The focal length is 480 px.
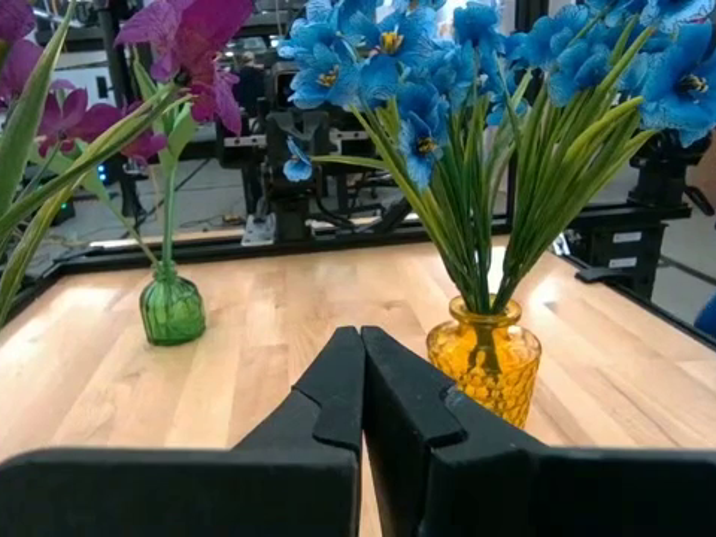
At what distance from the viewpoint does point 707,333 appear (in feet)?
1.589

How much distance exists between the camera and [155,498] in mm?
34

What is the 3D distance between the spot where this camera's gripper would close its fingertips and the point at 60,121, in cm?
15.5

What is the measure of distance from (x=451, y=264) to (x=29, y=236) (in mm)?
215

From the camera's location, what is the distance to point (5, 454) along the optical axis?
0.343 m

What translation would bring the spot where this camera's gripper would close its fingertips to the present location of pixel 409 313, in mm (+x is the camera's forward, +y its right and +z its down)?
(436, 55, 31)

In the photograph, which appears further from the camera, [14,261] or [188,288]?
[188,288]

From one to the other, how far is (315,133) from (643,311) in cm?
39.6

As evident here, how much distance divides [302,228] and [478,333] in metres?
0.486

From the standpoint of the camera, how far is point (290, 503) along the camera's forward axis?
35mm

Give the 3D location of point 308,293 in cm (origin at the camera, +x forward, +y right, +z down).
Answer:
(61.2, -6.5, 3.1)

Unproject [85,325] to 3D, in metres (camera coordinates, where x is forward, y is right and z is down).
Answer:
(0.546, -0.324, 0.068)

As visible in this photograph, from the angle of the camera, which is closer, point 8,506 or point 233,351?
point 8,506

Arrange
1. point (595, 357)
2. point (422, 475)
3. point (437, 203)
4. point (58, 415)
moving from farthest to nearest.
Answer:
point (595, 357) > point (58, 415) > point (437, 203) > point (422, 475)

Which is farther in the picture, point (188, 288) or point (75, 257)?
point (75, 257)

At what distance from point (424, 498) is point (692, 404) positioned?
0.412 meters

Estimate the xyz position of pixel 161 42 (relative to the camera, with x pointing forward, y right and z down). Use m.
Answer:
(0.093, -0.039, -0.045)

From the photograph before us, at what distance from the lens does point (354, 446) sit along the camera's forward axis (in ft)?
0.201

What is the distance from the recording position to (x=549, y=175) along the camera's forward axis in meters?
0.276

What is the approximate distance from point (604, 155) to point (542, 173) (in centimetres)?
3.2

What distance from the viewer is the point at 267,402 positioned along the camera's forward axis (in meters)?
0.400

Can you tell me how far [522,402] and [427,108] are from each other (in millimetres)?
209

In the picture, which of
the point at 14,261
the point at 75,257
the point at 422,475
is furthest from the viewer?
the point at 75,257

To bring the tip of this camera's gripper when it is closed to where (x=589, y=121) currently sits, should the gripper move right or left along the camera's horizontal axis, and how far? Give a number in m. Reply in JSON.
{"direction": "right", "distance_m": 0.113}

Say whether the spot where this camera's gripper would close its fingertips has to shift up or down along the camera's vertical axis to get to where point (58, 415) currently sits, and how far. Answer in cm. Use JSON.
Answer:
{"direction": "down", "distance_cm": 10.5}

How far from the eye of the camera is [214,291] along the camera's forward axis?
24.79 inches

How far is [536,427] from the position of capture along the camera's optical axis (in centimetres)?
36.5
